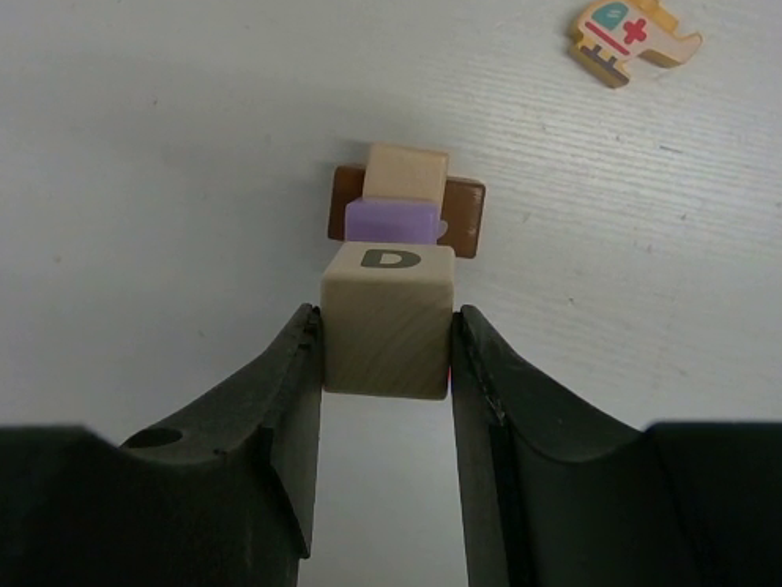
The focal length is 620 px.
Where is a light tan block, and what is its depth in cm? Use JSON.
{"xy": [385, 294], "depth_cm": 13.7}
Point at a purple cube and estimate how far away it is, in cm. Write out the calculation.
Location: (376, 220)
Opposite edges: (346, 219), (439, 223)
Size in pixels = sqrt((439 - 346)^2 + (223 - 219)^2) = 93 px
Real size ≈ 3.2 cm
Distance from the camera = focal length * real size / size in pixels = 620 * 3.2 / 93 = 21.3 cm
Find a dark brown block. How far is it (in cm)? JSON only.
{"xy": [462, 193], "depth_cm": 24.1}
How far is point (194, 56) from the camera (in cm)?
27.1
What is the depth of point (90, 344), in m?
0.290
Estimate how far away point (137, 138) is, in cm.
27.7
